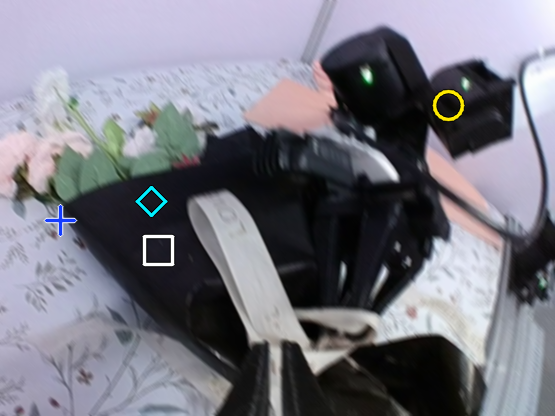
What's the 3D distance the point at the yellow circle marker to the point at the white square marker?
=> 0.243 meters
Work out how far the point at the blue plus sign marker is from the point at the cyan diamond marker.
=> 0.129 meters
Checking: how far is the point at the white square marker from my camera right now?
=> 0.175 meters
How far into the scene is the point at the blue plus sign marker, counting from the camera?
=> 0.235 meters
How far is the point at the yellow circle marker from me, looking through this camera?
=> 0.204 meters
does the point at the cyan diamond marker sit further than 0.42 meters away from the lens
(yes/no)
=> no
